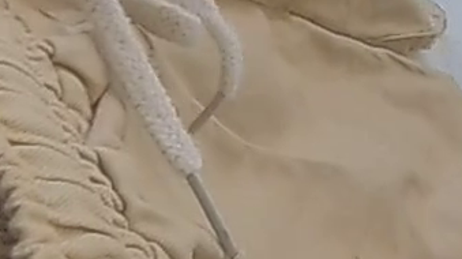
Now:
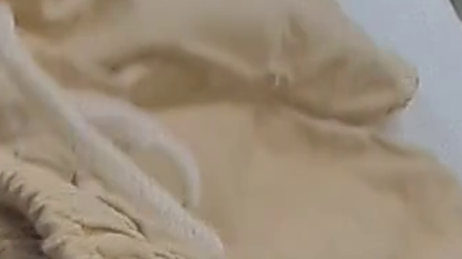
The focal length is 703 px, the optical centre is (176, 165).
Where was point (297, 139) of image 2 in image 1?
[307, 61]
